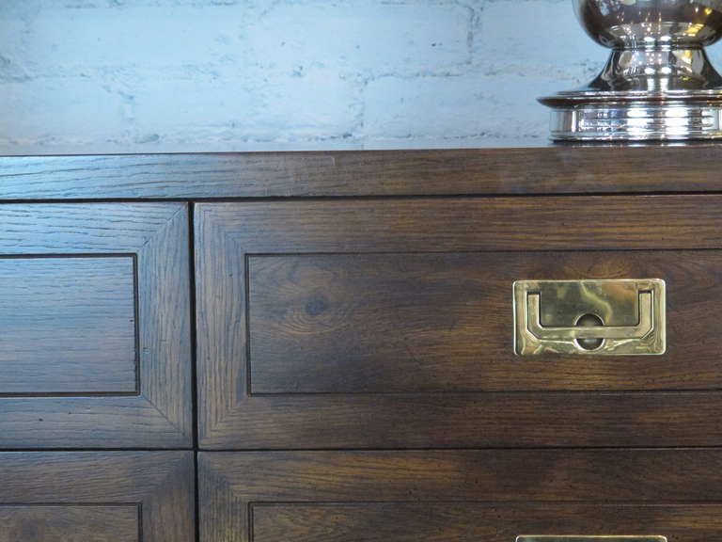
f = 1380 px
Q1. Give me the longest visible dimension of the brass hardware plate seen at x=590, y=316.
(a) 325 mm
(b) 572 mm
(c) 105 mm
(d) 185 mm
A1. (c)

